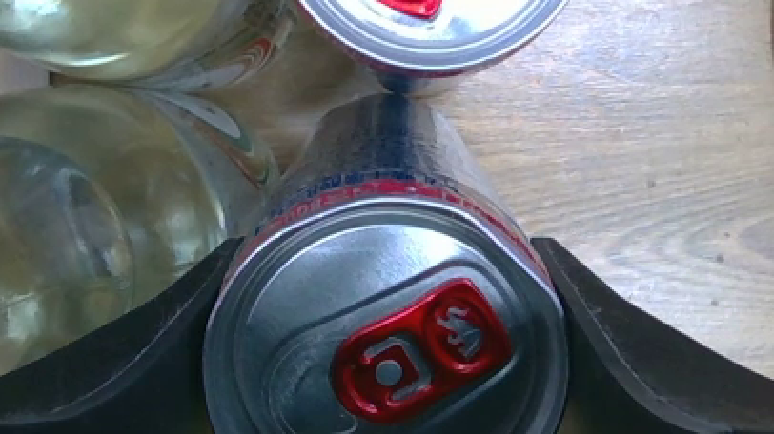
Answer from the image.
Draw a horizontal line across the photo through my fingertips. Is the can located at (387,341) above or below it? Below.
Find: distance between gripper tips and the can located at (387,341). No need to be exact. 5 cm.
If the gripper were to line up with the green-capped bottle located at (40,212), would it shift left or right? Left.
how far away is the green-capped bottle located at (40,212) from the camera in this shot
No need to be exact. 12 cm.
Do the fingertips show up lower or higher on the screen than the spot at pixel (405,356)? Higher.
